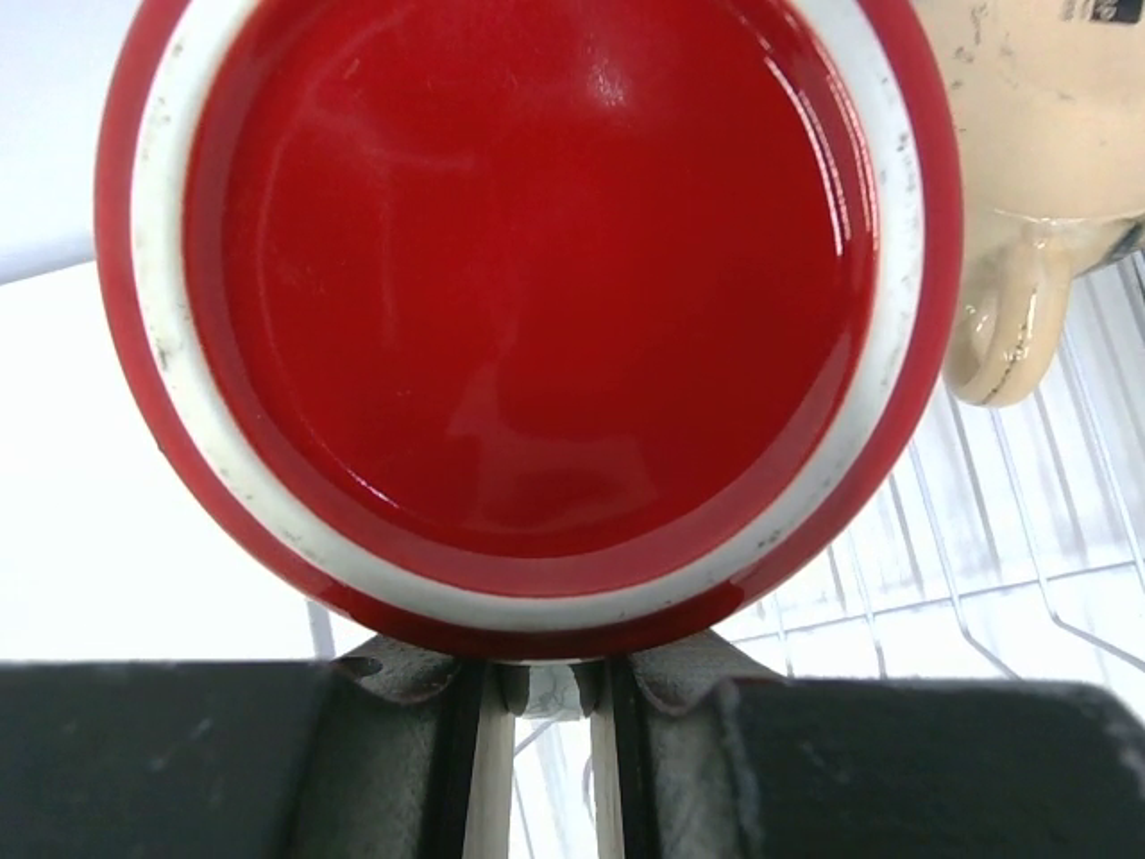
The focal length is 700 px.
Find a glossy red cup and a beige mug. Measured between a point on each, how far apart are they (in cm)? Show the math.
Glossy red cup: at (530, 317), depth: about 8.5 cm
Beige mug: at (1043, 76), depth: about 16.9 cm
Difference in the image plane: about 14.1 cm
Depth difference = 16.9 - 8.5 = 8.4 cm
Distance = sqrt(difference in the image plane^2 + depth difference^2) = sqrt(14.1^2 + 8.4^2) = 16.4 cm
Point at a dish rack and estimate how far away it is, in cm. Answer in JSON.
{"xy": [992, 562], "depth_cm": 26.3}
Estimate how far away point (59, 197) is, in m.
0.309
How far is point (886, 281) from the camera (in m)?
0.076
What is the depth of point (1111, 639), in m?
0.254
